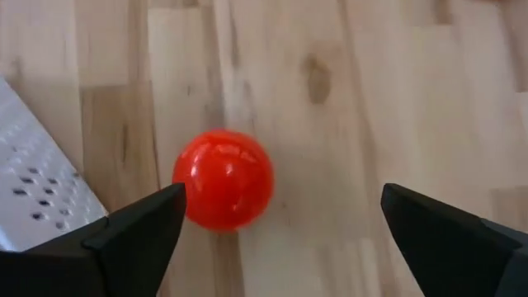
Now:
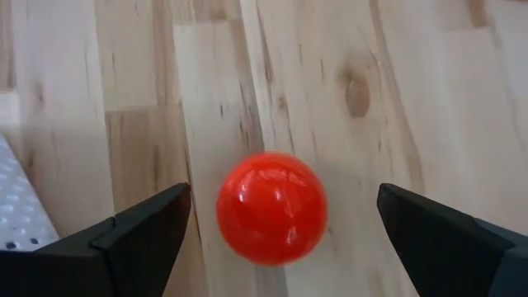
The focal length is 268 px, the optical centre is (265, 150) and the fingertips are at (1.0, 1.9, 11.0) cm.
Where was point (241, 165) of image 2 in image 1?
[197, 138]
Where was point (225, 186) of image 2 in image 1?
[181, 156]
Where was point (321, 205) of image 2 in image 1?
[268, 180]
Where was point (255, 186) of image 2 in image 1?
[209, 159]
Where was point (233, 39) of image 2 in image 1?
[204, 25]
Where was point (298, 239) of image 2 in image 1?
[244, 209]
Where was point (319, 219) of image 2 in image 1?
[265, 193]
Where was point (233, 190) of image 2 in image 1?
[188, 160]
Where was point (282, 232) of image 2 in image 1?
[231, 202]
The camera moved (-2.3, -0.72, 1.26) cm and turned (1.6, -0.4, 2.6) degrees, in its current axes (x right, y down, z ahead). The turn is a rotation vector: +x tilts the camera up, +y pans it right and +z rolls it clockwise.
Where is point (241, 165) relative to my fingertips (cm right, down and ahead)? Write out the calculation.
Same point in image 1: (197, 138)
Lens distortion: small
Corrected for the turn = (197, 138) rotated by (-1.6, 0.4, -2.6) degrees = (199, 149)
Shift in x = 199 - 241 = -42 px
Pixels from centre = 199 - 265 = -66 px
Depth = (focal length * move right - pixels from centre * move ahead) / shift = (268 * (-2.3) - (-66) * 1.26) / (-42) = (-616.4 - (-83.16)) / (-42) = -533.24 / (-42) = 12.7 cm
Right of the camera = (x - centre x) * depth / focal length = (241 - 265) * 12.7 / 268 = -1.1 cm
Down from the camera = (y - centre y) * depth / focal length = (165 - 150) * 12.7 / 268 = 0.7 cm
From the fingertips = (right, down, depth) - fingertips = (-1.1, 0.7, 12.7) - (1.0, 1.9, 11.0) = (-2.1, -1.2, 1.7) cm
Would the fingertips close on that exact spot? no
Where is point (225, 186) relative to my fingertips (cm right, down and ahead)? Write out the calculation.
Same point in image 1: (181, 156)
Lens distortion: small
Corrected for the turn = (181, 156) rotated by (-1.6, 0.4, -2.6) degrees = (183, 167)
Shift in x = 183 - 225 = -42 px
Pixels from centre = 183 - 265 = -82 px
Depth = (focal length * move right - pixels from centre * move ahead) / shift = (268 * (-2.3) - (-82) * 1.26) / (-42) = (-616.4 - (-103.32)) / (-42) = -513.08 / (-42) = 12.2 cm
Right of the camera = (x - centre x) * depth / focal length = (225 - 265) * 12.2 / 268 = -1.8 cm
Down from the camera = (y - centre y) * depth / focal length = (186 - 150) * 12.2 / 268 = 1.6 cm
From the fingertips = (right, down, depth) - fingertips = (-1.8, 1.6, 12.2) - (1.0, 1.9, 11.0) = (-2.8, -0.3, 1.2) cm
Would the fingertips close on that exact spot? maybe
